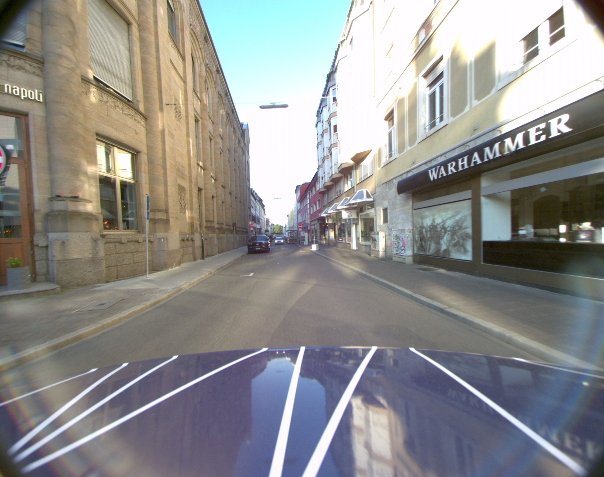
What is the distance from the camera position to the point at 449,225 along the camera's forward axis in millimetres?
7226

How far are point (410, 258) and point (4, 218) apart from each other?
1535 cm

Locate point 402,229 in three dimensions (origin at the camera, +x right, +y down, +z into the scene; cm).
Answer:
(470, -53, 1005)

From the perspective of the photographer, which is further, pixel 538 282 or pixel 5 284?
pixel 5 284

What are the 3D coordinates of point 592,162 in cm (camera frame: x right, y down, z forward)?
(911, -246, 667)

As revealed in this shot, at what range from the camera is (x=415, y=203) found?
911 cm

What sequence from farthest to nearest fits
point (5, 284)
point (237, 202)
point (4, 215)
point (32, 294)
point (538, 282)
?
point (237, 202) → point (4, 215) → point (5, 284) → point (32, 294) → point (538, 282)

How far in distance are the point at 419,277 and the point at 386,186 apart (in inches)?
224

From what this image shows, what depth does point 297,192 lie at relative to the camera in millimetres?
61618

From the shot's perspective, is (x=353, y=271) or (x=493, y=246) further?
(x=353, y=271)

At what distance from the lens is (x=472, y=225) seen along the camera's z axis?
6346 mm

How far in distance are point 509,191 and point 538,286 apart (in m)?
2.33

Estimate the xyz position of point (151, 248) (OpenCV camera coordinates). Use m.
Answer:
(-6.95, 0.37, 9.68)

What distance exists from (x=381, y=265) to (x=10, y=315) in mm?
11745

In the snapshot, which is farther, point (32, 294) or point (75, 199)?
point (75, 199)

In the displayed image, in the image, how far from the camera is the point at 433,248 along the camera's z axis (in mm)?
8073

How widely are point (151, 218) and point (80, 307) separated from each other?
5224 millimetres

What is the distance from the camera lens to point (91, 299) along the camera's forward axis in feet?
19.4

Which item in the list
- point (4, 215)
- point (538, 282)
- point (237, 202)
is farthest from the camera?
point (237, 202)

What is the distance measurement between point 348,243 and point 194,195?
12116 millimetres

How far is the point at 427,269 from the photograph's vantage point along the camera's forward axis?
28.1 ft

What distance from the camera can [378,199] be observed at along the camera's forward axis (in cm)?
1224

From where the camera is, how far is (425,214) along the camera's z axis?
27.6 ft
